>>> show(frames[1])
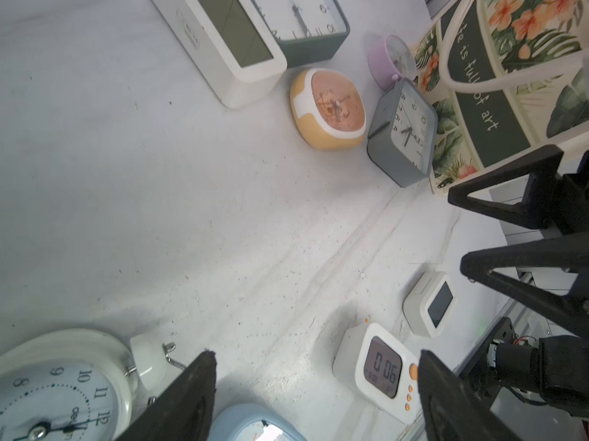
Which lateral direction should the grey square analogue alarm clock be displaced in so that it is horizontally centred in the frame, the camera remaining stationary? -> left
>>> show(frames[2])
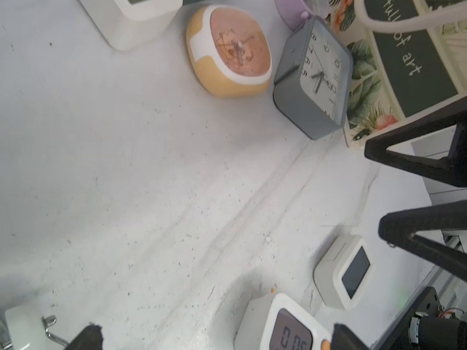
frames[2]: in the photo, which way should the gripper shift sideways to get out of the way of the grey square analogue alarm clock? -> left
